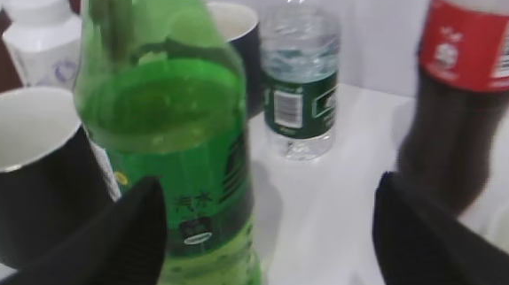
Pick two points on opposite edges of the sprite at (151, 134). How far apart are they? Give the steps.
True span ≈ 5.2 cm
Edge pixels: (91, 140), (246, 126)
Span in pixels = sqrt((246 - 91)^2 + (140 - 126)^2) = 156 px
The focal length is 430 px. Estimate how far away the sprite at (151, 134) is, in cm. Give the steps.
Distance from the camera = focal length * true span / span in pixels = 430 * 5.2 / 156 = 14.3 cm
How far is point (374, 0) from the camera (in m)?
0.36
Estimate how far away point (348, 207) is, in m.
0.30
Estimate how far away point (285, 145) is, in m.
0.34
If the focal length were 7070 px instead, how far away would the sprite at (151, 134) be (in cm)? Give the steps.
Distance from the camera = focal length * true span / span in pixels = 7070 * 5.2 / 156 = 235.7 cm
